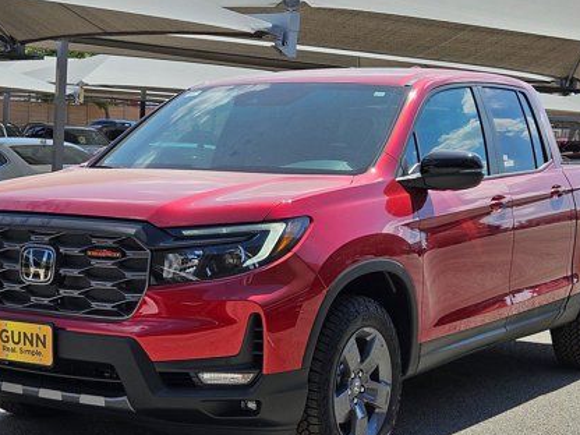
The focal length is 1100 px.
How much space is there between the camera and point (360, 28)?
14.9 metres

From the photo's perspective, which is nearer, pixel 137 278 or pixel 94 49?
pixel 137 278

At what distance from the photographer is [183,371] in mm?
4283

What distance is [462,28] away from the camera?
587 inches

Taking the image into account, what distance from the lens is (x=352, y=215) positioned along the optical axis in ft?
15.8

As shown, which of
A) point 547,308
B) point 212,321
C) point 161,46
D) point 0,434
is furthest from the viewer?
point 161,46

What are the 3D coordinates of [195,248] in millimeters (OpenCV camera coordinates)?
(-372, 124, 4334)

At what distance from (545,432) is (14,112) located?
50651 mm

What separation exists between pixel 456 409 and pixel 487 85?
1885 millimetres

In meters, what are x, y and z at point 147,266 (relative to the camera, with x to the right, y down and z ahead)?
(-0.57, 0.20, 4.35)

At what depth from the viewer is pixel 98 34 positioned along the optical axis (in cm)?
1292

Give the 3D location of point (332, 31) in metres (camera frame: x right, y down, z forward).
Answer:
(0.59, -2.58, 15.28)

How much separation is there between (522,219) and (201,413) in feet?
8.82

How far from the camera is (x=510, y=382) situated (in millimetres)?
7078

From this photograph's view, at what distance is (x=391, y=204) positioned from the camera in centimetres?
510

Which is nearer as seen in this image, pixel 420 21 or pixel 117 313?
pixel 117 313

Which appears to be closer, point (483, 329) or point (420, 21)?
point (483, 329)

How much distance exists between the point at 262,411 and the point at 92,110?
5601 centimetres

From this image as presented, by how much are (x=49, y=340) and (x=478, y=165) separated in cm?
218

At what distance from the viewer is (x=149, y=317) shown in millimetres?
4296

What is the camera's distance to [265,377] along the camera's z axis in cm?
431

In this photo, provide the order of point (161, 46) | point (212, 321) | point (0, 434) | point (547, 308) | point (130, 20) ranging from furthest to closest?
point (161, 46) > point (130, 20) > point (547, 308) > point (0, 434) > point (212, 321)

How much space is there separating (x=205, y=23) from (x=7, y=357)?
6.99 meters
